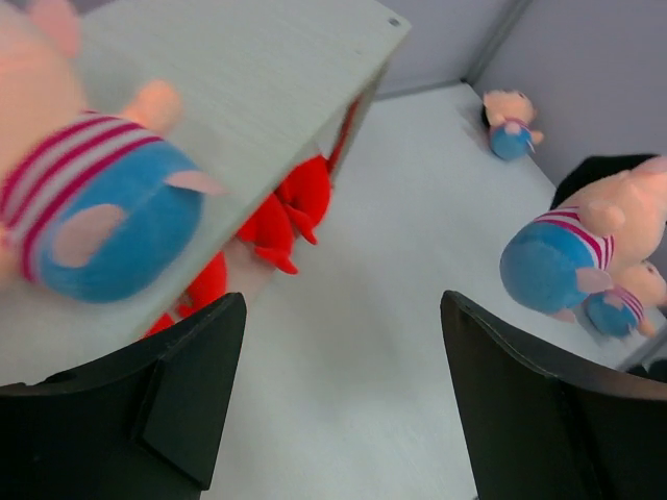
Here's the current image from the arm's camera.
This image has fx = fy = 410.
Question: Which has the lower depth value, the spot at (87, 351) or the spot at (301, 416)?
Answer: the spot at (87, 351)

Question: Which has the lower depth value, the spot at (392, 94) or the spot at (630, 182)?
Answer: the spot at (630, 182)

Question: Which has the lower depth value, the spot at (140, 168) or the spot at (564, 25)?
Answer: the spot at (140, 168)

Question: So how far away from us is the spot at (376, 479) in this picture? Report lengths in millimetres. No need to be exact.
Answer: Close to 535 millimetres.

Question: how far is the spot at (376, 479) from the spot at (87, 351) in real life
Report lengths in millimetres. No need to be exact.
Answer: Close to 454 millimetres.

